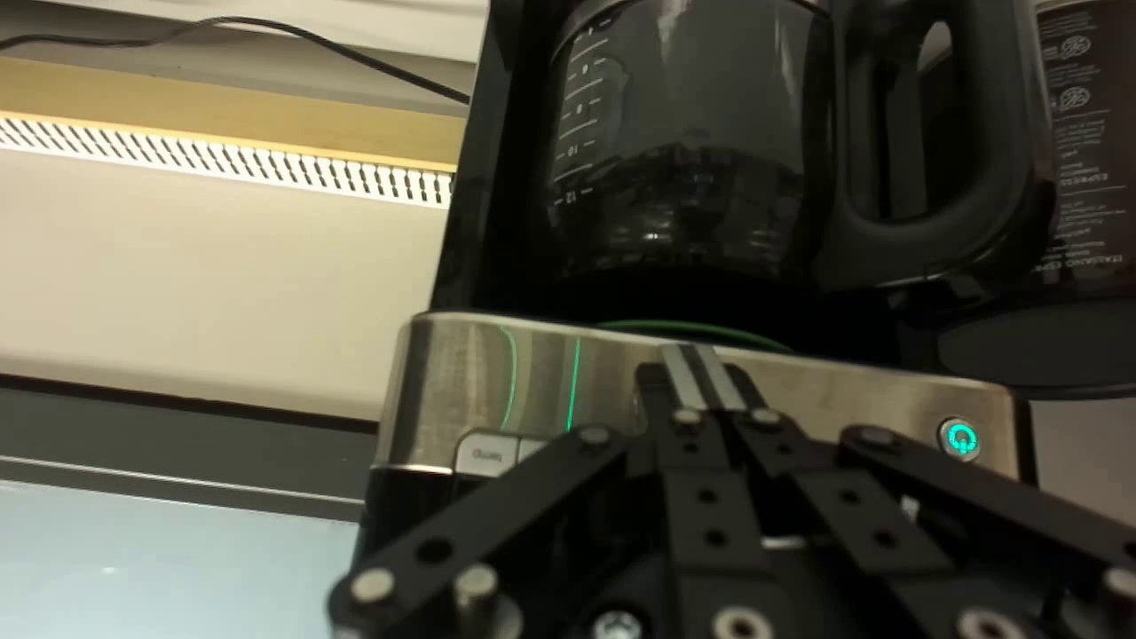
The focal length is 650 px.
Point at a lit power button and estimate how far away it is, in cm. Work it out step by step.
Location: (959, 439)
Endpoints: (939, 429), (980, 448)
Apparent span = sqrt((980 - 939)**2 + (448 - 429)**2) = 45 px
Actual span ~ 1.2 cm
Distance from the camera = focal length * actual span / apparent span = 650 * 1.2 / 45 = 17.3 cm
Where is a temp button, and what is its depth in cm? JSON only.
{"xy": [485, 454], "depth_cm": 17.5}
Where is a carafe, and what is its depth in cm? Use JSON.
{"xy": [689, 132], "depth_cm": 23.8}
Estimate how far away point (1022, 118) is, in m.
0.196
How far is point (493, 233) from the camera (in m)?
0.267
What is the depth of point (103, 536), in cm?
50.9
